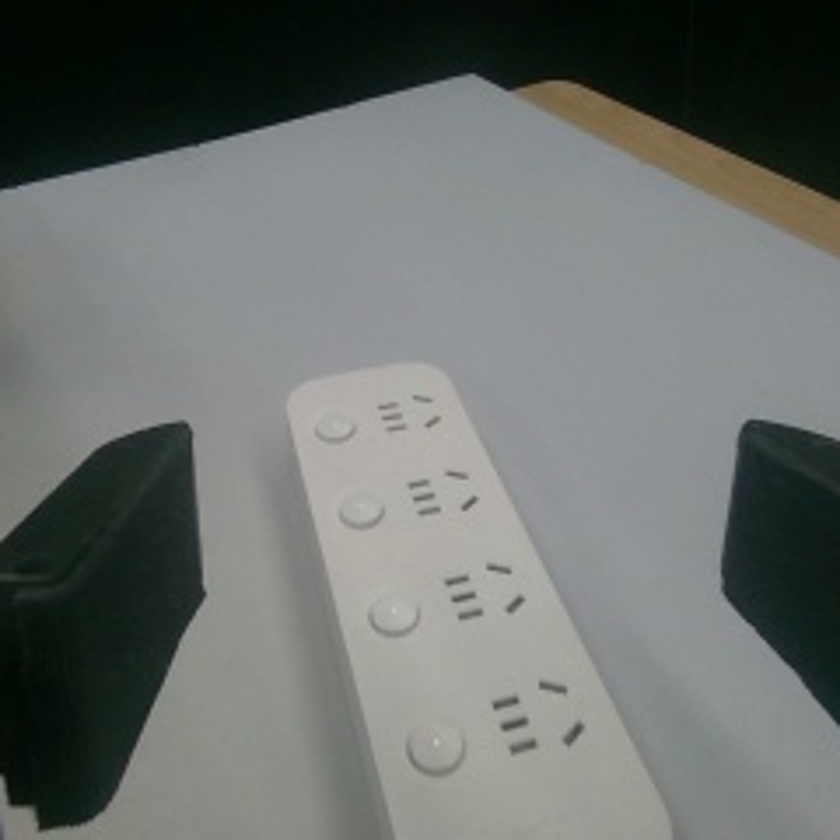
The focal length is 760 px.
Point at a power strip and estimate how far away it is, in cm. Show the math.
Position in the image: (453, 614)
Edges: (356, 676), (547, 581)
Apparent size = sqrt((547 - 356)**2 + (676 - 581)**2) = 213 px
Physical size ~ 6.6 cm
Depth = focal length * physical size / apparent size = 760 * 6.6 / 213 = 23.5 cm
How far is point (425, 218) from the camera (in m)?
0.472
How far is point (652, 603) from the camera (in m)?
0.268
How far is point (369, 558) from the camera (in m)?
0.245
